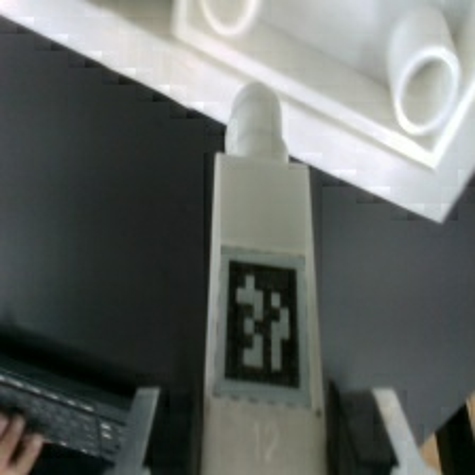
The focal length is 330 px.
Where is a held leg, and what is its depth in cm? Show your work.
Pixel: (261, 255)
Opposite edges: (210, 278), (314, 278)
Size in the image = 314 − 210 = 104 px
Physical size ≈ 2.5 cm
Depth = focal length × physical size / size in the image = 330 × 2.5 / 104 = 7.9 cm
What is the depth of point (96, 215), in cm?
30.0
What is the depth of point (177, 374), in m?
0.415
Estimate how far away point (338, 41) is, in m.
0.205
